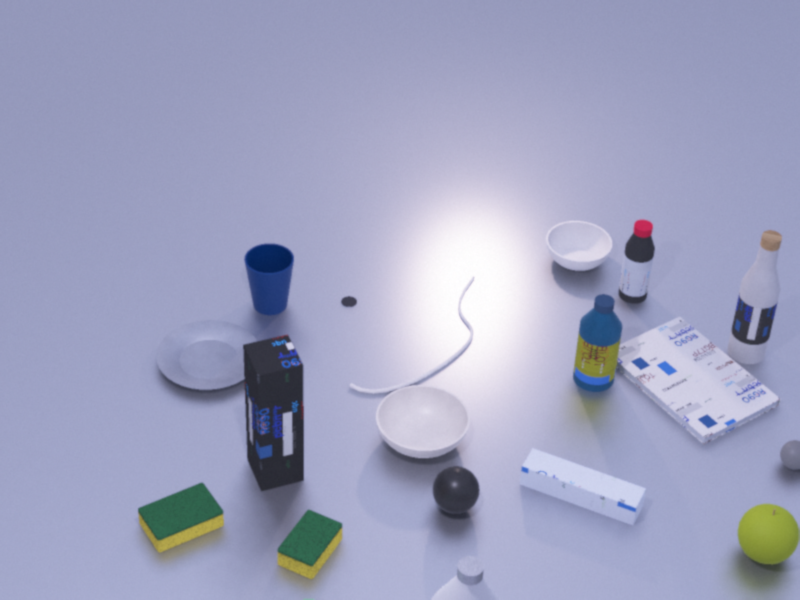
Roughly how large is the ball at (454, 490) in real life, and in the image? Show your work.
Physical span ≈ 6.5 cm
Endpoints: (439, 506), (472, 473)
Apparent span = sqrt((472 - 439)^2 + (506 - 473)^2) = 47 px
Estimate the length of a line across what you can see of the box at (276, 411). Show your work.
Physical span ≈ 8.3 cm
Endpoints: (246, 413), (303, 411)
Apparent span = sqrt((303 - 246)^2 + (413 - 411)^2) = 57 px
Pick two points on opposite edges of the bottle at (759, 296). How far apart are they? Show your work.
Physical span ≈ 5.8 cm
Endpoints: (739, 292), (777, 301)
Apparent span = sqrt((777 - 739)^2 + (301 - 292)^2) = 39 px
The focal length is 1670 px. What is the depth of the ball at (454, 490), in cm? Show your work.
Distance from the camera = focal length * physical span / apparent span = 1670 * 6.5 / 47 = 231.0 cm
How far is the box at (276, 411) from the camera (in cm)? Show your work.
Distance from the camera = focal length * physical span / apparent span = 1670 * 8.3 / 57 = 243.2 cm
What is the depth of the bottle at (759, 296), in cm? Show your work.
Distance from the camera = focal length * physical span / apparent span = 1670 * 5.8 / 39 = 248.4 cm
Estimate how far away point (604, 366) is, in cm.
253.3
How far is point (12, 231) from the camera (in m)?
2.82
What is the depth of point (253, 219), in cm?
287.0
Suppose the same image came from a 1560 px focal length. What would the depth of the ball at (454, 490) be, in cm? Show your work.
Distance from the camera = focal length * physical span / apparent span = 1560 * 6.5 / 47 = 215.7 cm
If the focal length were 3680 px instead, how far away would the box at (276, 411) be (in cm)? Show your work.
Distance from the camera = focal length * physical span / apparent span = 3680 * 8.3 / 57 = 535.9 cm
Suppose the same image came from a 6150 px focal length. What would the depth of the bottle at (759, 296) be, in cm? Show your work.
Distance from the camera = focal length * physical span / apparent span = 6150 * 5.8 / 39 = 914.6 cm
